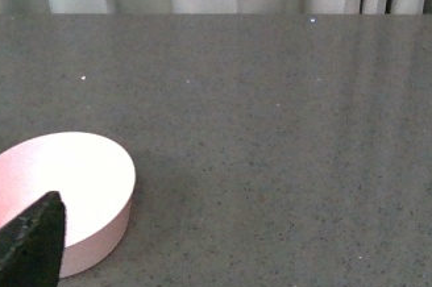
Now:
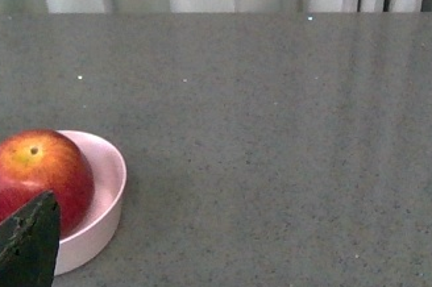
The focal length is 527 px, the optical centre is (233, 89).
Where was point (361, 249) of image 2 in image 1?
[364, 250]
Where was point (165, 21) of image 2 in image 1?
[167, 22]
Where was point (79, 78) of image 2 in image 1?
[82, 79]
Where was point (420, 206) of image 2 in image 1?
[423, 207]
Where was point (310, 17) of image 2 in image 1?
[312, 19]
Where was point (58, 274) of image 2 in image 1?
[66, 275]
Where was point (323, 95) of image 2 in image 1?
[325, 97]
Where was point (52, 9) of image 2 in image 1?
[54, 10]
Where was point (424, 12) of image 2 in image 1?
[426, 14]
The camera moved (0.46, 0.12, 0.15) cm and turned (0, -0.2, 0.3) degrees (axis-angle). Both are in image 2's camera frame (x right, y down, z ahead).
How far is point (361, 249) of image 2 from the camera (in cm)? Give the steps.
In image 1: (364, 250)
Lens distortion: small
Corrected for the turn = (364, 250) rotated by (0, 0.2, -0.3) degrees = (367, 249)
Shift in x = 367 - 361 = 6 px, too small to triangulate
Estimated depth ≈ 38.5 cm
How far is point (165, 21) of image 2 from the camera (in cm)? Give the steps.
In image 1: (167, 22)
Lens distortion: small
Corrected for the turn = (167, 22) rotated by (0, 0.2, -0.3) degrees = (169, 22)
Shift in x = 169 - 165 = 4 px, too small to triangulate
Estimated depth ≈ 72.7 cm
